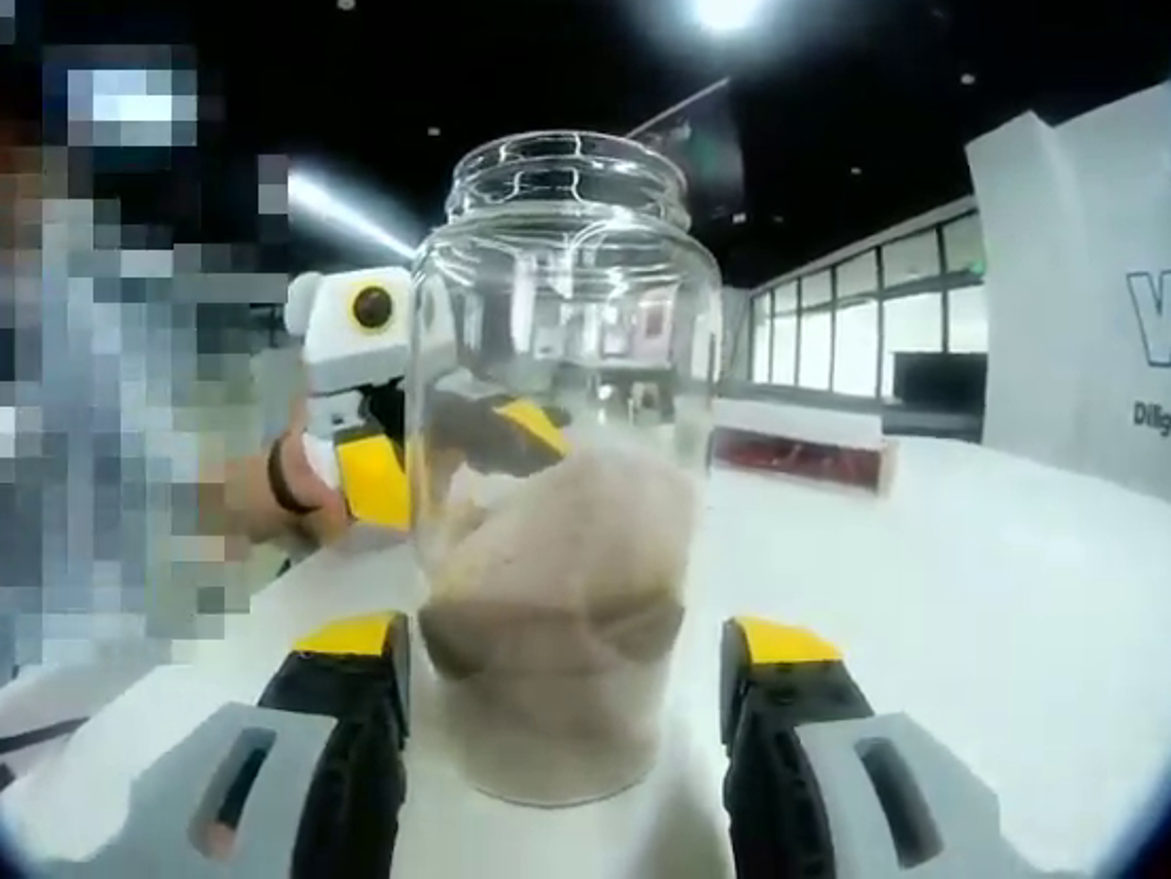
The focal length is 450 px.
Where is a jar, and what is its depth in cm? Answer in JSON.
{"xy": [566, 291], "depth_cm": 7.7}
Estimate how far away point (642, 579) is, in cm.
8.4
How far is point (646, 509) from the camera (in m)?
0.08
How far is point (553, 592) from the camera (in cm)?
8.2
